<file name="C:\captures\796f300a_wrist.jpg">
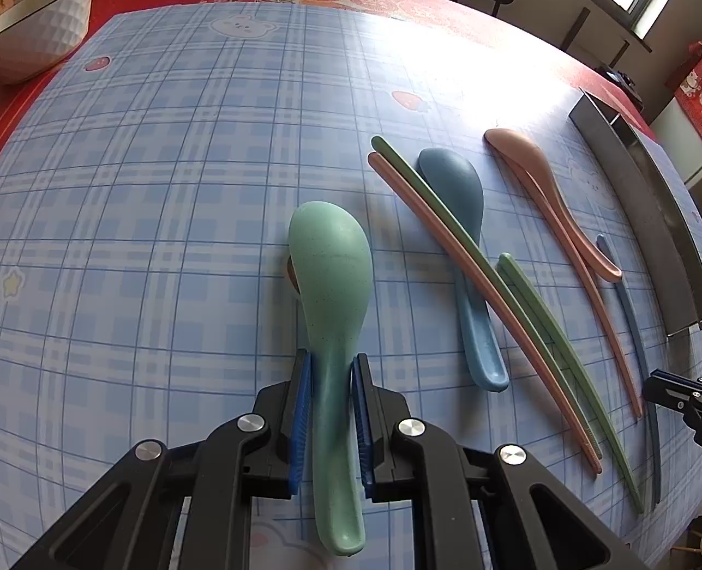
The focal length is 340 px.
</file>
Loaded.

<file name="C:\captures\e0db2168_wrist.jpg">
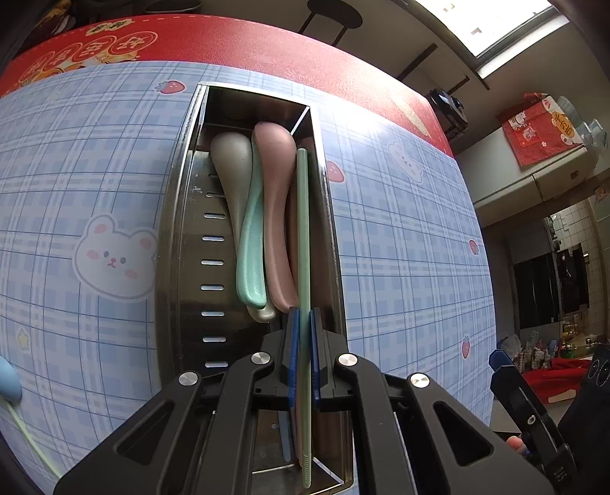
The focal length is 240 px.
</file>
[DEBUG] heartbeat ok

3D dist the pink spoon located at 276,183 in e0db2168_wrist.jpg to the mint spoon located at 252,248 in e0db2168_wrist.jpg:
2 in
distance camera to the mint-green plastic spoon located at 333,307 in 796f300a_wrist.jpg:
5 in
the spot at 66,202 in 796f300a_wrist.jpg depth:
5 in
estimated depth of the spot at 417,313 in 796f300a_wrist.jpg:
6 in
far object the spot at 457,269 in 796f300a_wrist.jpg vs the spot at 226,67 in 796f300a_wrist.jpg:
the spot at 226,67 in 796f300a_wrist.jpg
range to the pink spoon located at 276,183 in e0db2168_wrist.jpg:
6 in
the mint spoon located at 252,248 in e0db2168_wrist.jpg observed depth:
5 in
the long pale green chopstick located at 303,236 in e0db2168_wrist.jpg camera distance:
5 in
